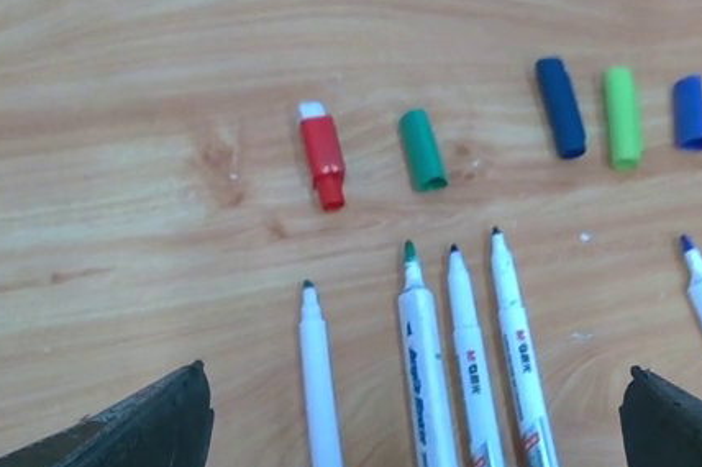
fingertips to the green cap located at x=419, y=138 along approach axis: 13.5cm
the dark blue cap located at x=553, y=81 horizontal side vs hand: Right
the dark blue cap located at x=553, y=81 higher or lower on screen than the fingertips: Higher
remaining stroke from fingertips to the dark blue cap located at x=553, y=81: 16.6cm
